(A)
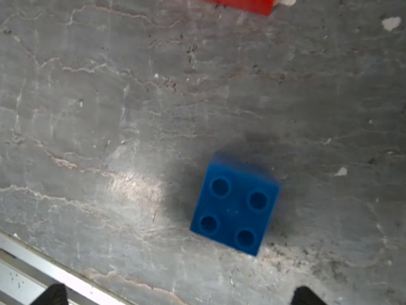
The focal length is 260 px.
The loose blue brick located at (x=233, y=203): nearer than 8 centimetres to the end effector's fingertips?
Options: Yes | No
Yes
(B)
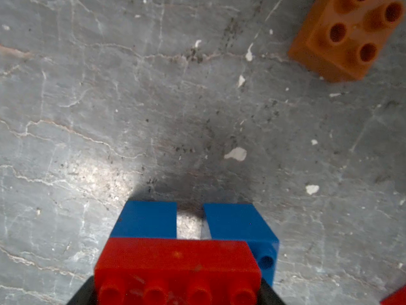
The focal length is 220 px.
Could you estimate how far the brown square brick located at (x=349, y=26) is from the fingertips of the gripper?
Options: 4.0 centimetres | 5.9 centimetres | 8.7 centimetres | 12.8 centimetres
12.8 centimetres
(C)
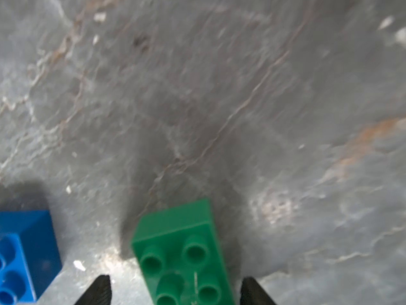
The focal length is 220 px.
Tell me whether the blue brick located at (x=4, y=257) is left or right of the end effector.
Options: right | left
left
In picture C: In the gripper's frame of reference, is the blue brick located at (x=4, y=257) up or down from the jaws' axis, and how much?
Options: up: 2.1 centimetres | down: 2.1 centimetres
up: 2.1 centimetres
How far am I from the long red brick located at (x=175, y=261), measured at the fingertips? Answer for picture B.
1.9 centimetres.
